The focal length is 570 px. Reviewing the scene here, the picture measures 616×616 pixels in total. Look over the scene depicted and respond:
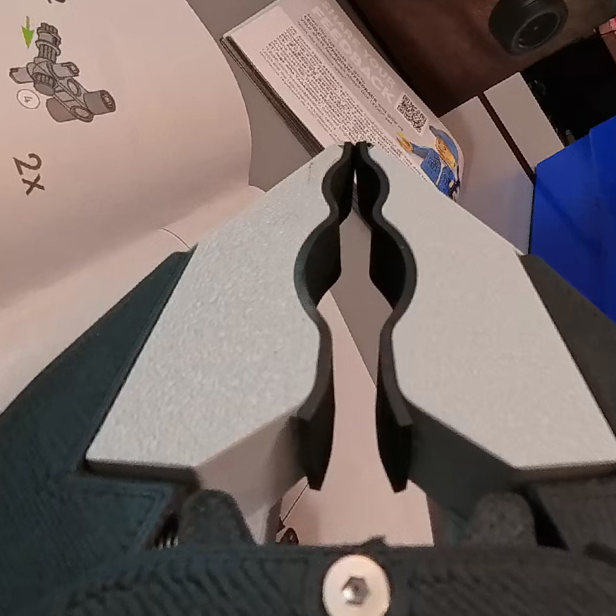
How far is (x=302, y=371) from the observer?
7.8 centimetres

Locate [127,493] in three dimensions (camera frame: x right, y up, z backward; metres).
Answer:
(-0.019, -0.018, -0.068)

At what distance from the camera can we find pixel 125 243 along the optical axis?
142mm

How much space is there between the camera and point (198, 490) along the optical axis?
6.9cm

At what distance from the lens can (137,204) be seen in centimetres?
14.1

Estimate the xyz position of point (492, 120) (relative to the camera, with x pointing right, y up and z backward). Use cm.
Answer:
(14.4, 14.7, -40.4)

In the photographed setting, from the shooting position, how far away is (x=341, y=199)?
123 mm

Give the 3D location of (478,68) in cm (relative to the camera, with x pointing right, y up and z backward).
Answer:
(9.5, 13.3, -28.4)

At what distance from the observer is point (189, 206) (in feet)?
0.52

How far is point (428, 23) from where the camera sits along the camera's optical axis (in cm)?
27.5

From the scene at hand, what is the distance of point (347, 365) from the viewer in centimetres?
18.9

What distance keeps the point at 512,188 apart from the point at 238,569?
1.240 ft

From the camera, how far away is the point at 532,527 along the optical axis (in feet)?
0.21
